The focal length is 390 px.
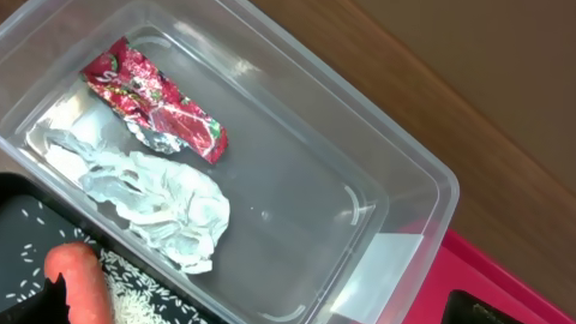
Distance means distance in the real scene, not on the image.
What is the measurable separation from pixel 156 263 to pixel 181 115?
14.4 centimetres

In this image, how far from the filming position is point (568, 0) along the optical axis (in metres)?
0.345

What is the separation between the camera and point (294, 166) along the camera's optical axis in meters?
0.380

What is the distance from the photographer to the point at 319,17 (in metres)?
0.439

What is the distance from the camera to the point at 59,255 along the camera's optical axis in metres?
0.268

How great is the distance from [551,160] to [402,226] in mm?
258

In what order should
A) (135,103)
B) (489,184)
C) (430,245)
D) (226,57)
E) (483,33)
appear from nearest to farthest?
(430,245), (135,103), (226,57), (483,33), (489,184)

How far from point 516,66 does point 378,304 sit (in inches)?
11.25

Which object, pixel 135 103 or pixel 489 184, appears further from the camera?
pixel 489 184

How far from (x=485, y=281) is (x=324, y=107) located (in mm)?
258

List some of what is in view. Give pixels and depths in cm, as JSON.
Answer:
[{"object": "red-and-white wrapper", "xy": [154, 107], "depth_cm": 33.7}]

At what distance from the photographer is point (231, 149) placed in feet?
1.189

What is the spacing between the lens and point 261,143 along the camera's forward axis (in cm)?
37.4

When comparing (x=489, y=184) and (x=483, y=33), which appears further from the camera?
(x=489, y=184)

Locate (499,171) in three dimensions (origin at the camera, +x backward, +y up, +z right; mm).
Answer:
(-466, -11, 242)

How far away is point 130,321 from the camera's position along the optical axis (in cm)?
30.0

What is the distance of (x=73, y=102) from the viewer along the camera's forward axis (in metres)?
0.324

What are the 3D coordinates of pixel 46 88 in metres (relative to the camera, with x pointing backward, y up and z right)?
(-0.311, 0.062, -0.203)
